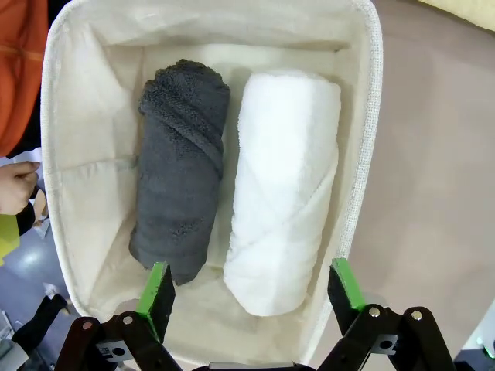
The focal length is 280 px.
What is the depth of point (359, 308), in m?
0.101
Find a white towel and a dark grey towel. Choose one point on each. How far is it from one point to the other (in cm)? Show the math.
White towel: pixel (291, 107), depth ≈ 17.7 cm
Dark grey towel: pixel (184, 103), depth ≈ 20.6 cm
Gap across the image ≈ 7.8 cm
Depth gap = 20.6 - 17.7 = 2.9 cm
Total distance = √(gap across the image² + depth gap²) = √(7.8² + 2.9²) = 8.3 cm
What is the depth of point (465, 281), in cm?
27.8
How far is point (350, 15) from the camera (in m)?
0.128
